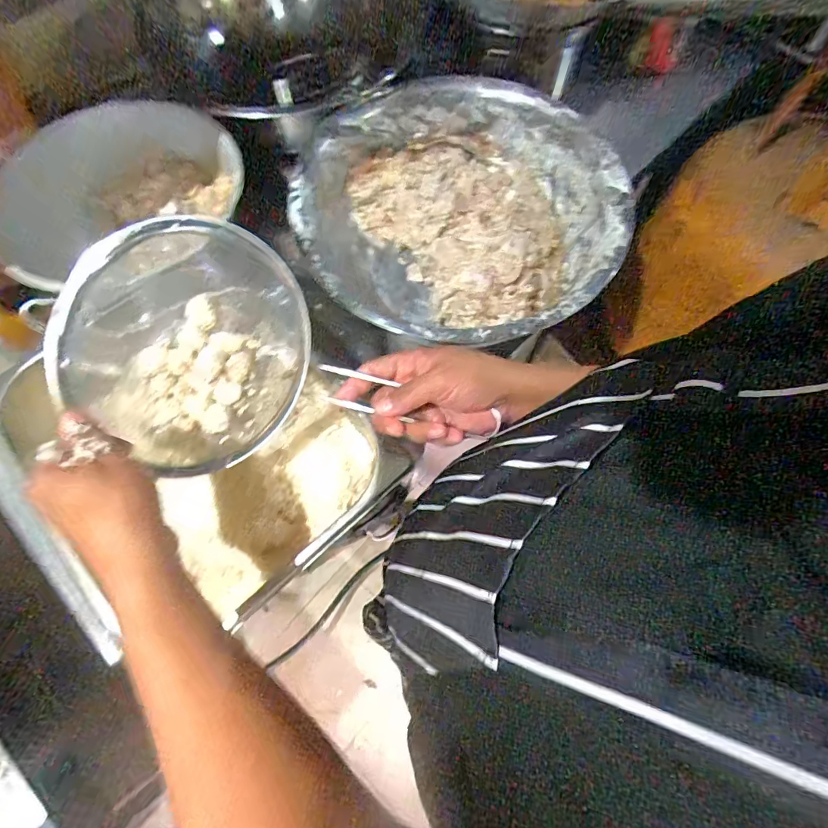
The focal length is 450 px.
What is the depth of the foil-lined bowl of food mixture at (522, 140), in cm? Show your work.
Endpoints: (288, 212), (634, 212)
True span ≈ 39.9 cm
Span in pixels = 634 − 288 = 346 px
Depth = focal length × true span / span in pixels = 450 × 39.9 / 346 = 51.9 cm
